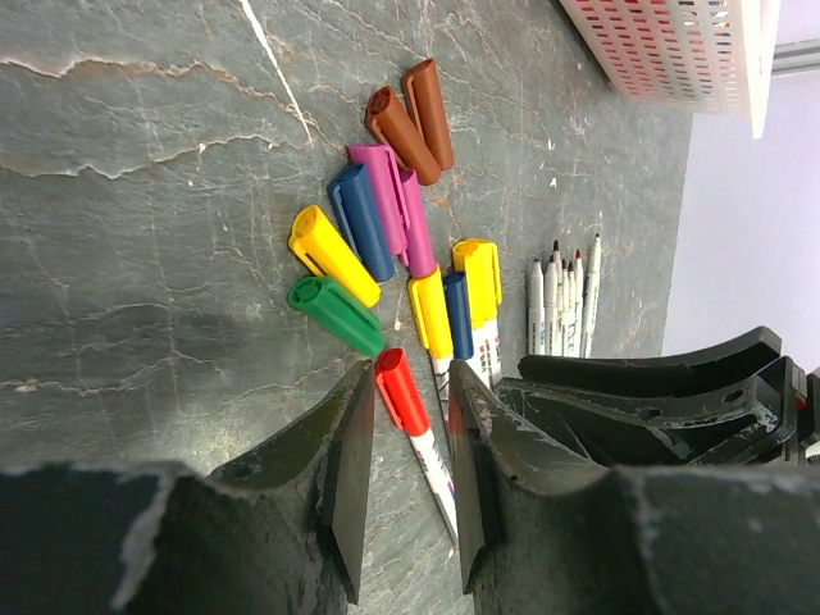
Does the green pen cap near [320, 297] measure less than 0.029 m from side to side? yes
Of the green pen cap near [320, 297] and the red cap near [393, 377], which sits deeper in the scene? It's the red cap.
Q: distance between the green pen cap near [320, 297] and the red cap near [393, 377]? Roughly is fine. I get 5 cm.
